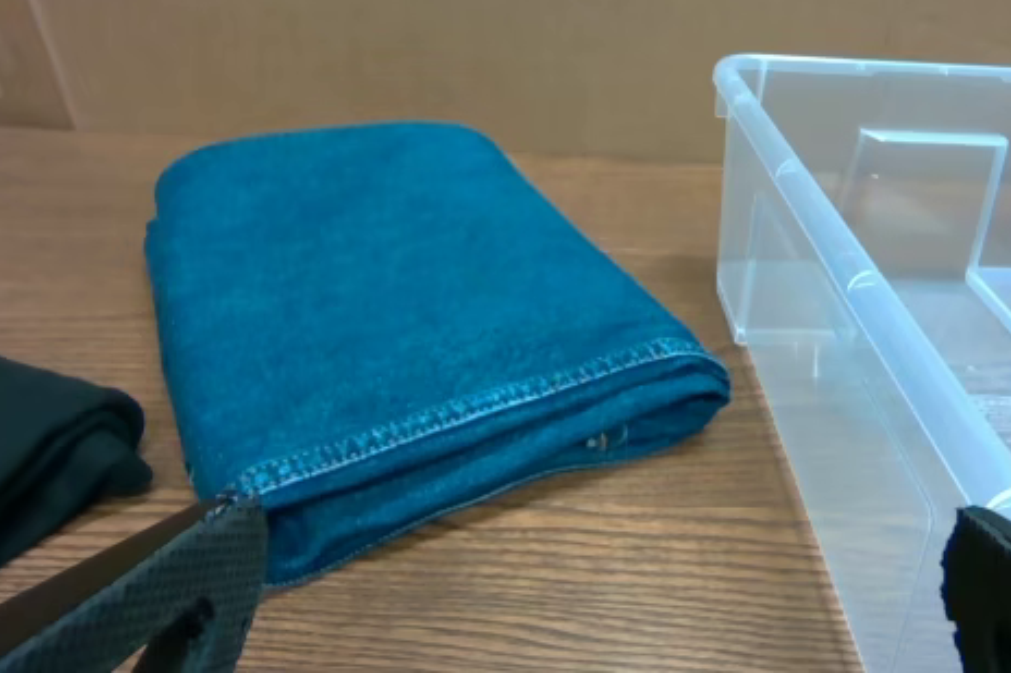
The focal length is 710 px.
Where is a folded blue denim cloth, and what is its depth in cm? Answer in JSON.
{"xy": [393, 314], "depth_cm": 30.9}
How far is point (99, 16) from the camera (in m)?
0.547
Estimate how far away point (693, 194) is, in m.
0.557
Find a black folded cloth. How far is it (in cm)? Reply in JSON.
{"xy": [1, 467], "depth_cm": 24.4}
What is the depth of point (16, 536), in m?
0.256
